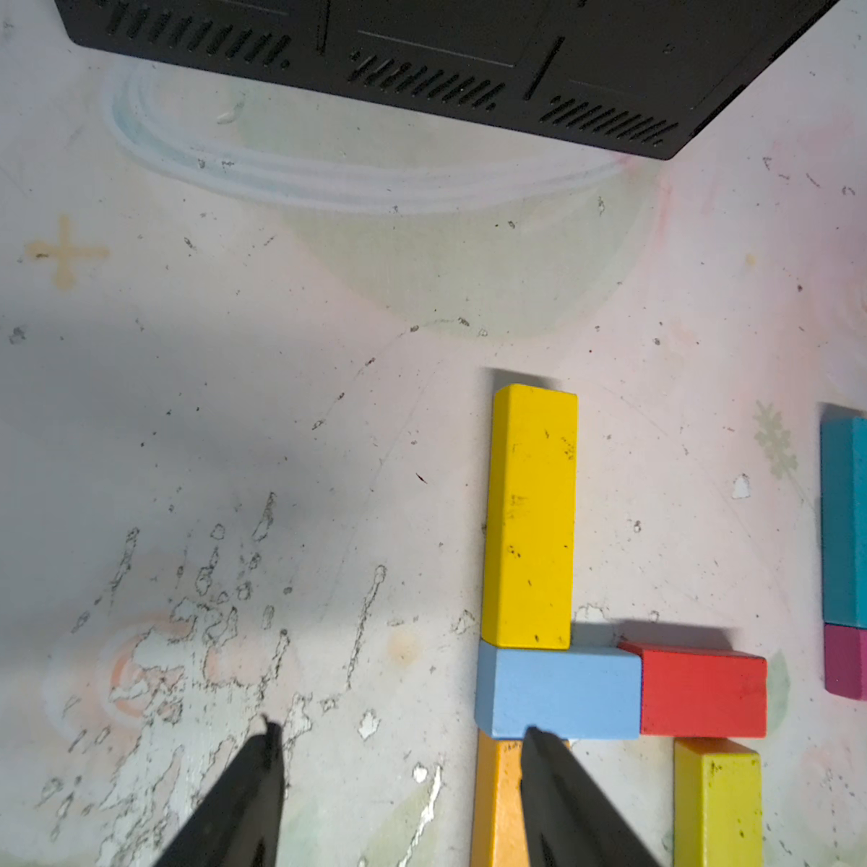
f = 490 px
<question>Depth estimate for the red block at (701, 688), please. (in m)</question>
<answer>0.189 m or so.</answer>
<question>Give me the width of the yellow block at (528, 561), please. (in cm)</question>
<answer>Somewhere near 3.3 cm.</answer>
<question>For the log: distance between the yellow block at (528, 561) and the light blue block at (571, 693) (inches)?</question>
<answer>That's roughly 1.8 in.</answer>
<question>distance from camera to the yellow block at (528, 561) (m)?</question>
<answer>Looks like 0.176 m.</answer>
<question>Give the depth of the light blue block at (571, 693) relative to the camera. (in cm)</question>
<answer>Roughly 17.5 cm from the viewpoint.</answer>
